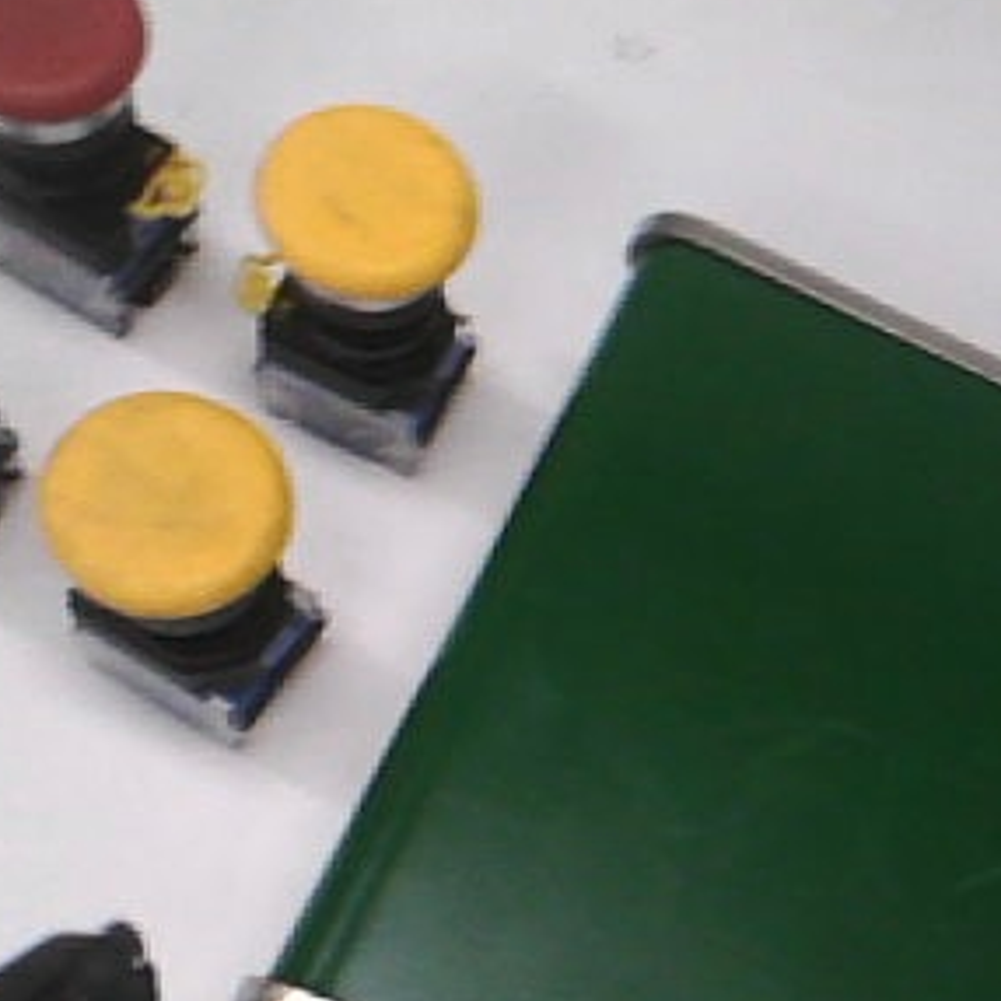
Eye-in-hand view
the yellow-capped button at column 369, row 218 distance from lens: 296 millimeters
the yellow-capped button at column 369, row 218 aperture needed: 37 millimeters
